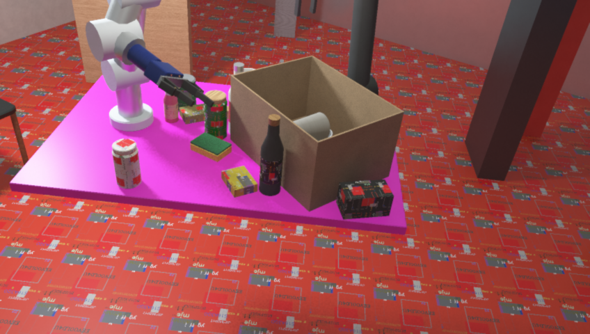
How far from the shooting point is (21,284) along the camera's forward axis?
222.1 cm

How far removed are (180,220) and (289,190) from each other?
1354mm

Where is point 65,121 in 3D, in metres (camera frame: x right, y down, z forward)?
(-0.721, -0.143, 1.615)

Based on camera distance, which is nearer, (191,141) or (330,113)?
(191,141)

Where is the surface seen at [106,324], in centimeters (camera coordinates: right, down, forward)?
(-76.4, 64.0, 209.3)

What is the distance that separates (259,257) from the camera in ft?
8.073

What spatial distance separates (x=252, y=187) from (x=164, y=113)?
17.90 inches

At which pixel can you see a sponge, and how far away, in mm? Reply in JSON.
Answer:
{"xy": [211, 147], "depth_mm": 1512}

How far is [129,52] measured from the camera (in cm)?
128.3

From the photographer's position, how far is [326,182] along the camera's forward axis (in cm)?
134.0

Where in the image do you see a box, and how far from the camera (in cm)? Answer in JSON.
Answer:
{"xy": [192, 113], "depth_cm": 165.9}

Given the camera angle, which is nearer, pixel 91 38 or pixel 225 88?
pixel 91 38

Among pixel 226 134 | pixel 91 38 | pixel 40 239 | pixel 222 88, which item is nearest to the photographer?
pixel 91 38

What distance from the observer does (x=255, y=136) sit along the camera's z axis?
147.0 centimetres

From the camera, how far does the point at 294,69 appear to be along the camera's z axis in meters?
1.613

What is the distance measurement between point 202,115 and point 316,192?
21.22 inches

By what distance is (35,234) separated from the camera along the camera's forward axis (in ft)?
8.075

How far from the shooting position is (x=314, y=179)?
1.300 meters

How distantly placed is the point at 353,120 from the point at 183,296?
3.859ft
